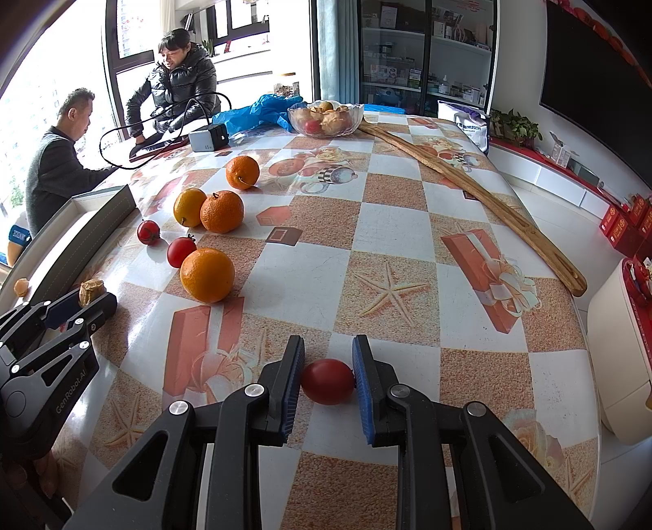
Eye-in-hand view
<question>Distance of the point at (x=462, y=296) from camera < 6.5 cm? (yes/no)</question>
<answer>No</answer>
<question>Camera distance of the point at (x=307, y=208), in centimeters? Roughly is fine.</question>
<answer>21 cm</answer>
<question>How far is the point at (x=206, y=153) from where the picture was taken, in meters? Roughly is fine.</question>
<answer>0.34 m</answer>
